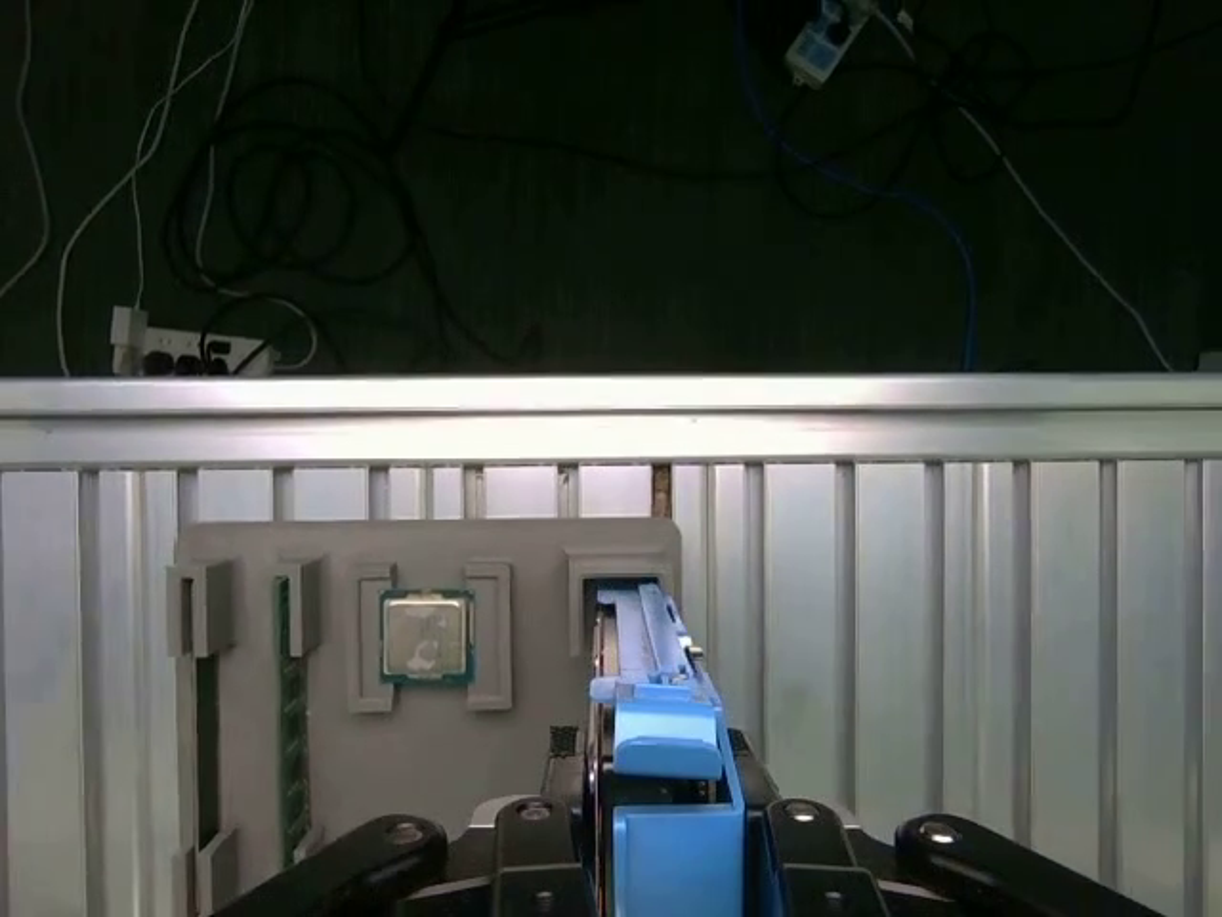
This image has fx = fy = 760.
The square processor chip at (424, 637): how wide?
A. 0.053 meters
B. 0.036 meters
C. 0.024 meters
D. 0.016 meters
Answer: B.
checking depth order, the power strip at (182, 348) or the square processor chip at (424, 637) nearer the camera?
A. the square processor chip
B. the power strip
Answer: A.
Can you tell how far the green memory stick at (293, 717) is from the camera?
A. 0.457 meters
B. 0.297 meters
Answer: B.
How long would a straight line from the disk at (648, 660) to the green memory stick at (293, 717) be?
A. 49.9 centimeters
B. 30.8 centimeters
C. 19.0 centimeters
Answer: C.
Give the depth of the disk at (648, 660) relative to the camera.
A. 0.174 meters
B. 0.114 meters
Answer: A.
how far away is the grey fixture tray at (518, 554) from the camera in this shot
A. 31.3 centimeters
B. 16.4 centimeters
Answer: A.
